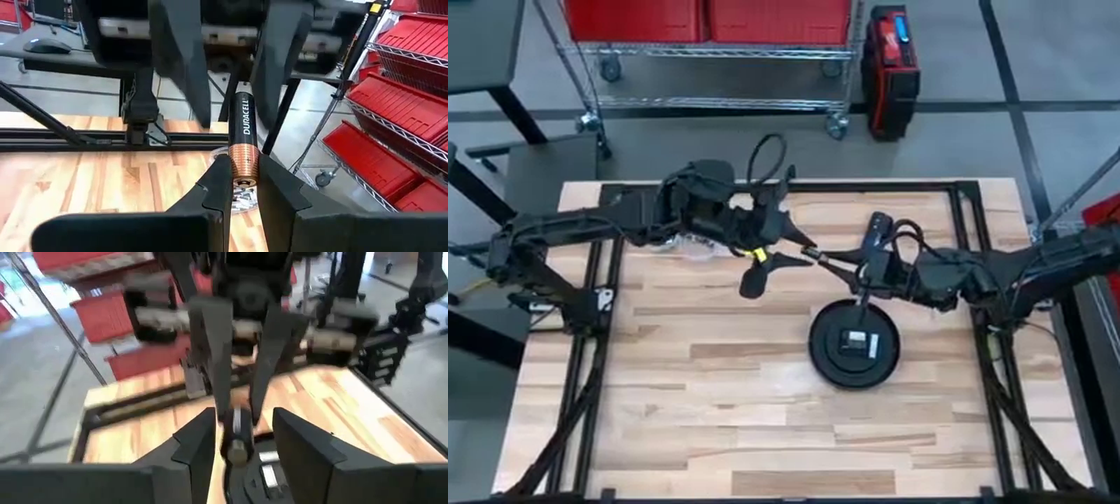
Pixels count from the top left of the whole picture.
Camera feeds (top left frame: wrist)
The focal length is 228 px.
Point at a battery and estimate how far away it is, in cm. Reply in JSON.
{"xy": [243, 137], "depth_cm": 10.4}
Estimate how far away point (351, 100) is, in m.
1.449
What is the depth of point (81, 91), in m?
2.393
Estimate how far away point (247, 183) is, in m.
0.096
